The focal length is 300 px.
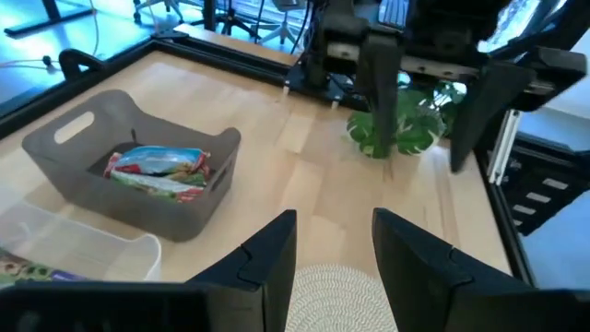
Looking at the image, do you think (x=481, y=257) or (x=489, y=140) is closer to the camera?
(x=481, y=257)

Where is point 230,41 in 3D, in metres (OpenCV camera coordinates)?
(-0.168, -0.318, 0.737)

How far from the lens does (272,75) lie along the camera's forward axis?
64.1cm

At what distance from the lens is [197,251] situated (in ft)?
1.12

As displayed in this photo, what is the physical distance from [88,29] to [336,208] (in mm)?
2938

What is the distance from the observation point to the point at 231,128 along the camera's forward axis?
0.38 meters

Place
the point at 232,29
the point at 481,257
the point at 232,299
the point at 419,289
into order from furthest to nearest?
the point at 232,29, the point at 481,257, the point at 419,289, the point at 232,299

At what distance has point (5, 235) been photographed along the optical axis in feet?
1.01

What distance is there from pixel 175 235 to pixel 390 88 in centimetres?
27.4

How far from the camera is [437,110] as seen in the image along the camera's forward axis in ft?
1.61

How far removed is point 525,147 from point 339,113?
40.3 cm

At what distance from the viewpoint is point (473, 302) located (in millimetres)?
49

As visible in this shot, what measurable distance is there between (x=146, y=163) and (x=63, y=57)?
323 mm

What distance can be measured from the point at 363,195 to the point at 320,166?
0.274 ft

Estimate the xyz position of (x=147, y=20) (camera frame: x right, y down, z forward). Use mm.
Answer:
(-1395, -1383, 2755)

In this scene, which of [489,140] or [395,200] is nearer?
[395,200]

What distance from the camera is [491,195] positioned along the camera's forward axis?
51.9 cm

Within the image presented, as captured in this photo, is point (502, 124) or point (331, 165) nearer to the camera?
point (331, 165)

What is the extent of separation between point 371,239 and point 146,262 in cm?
27.4

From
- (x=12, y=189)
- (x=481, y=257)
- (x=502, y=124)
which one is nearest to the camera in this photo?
(x=12, y=189)

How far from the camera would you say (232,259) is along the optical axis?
68 mm

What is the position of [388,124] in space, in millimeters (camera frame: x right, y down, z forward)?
(67, -33, 219)

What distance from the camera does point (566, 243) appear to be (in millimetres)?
1661
